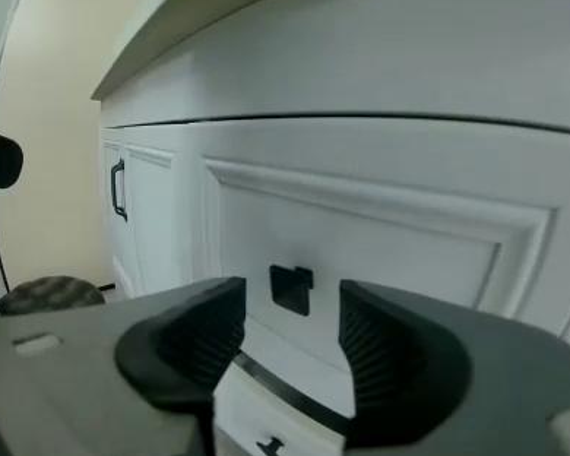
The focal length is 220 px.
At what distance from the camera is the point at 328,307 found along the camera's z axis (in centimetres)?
13.5

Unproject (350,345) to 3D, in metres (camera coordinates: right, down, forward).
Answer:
(0.029, 0.056, 0.100)

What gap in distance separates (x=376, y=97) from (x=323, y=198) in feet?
0.188

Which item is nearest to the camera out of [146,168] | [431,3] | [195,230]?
[431,3]

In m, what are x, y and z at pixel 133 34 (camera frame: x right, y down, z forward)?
(-0.167, -0.193, 0.149)

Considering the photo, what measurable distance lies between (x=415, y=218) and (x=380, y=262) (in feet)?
0.094

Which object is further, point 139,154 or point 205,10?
point 139,154

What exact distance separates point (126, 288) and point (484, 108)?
777mm

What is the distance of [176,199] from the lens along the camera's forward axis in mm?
228

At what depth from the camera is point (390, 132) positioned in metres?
0.084

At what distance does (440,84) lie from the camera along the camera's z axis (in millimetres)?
66

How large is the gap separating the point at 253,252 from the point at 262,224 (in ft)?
0.085

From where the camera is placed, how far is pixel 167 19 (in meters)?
0.126

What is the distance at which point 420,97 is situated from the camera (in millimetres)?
73

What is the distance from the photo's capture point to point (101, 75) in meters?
0.308

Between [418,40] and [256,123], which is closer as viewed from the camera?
[418,40]

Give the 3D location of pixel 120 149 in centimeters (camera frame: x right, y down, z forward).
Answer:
(-32.8, -13.7, 35.9)

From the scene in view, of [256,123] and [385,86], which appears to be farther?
[256,123]

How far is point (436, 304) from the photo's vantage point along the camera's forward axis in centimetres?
7.0

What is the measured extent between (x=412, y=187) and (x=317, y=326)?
0.107 meters

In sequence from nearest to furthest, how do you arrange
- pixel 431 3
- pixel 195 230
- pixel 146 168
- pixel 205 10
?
pixel 431 3 < pixel 205 10 < pixel 195 230 < pixel 146 168

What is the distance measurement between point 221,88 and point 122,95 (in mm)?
348

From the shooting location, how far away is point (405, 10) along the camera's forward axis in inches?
2.36
